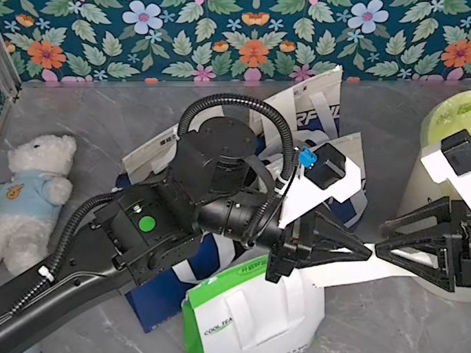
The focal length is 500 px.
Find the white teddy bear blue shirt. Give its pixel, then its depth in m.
(14, 231), 0.915 m
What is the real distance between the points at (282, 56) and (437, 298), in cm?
62.0
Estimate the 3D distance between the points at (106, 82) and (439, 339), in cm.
91.0
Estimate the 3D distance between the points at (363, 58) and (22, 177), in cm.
80.5
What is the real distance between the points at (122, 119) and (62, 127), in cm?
13.6
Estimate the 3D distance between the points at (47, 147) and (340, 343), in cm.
64.8
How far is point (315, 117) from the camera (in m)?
0.946
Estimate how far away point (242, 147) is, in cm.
46.4
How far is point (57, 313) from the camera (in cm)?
43.4
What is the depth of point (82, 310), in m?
0.452
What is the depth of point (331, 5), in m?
1.104
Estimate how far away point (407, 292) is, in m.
0.907
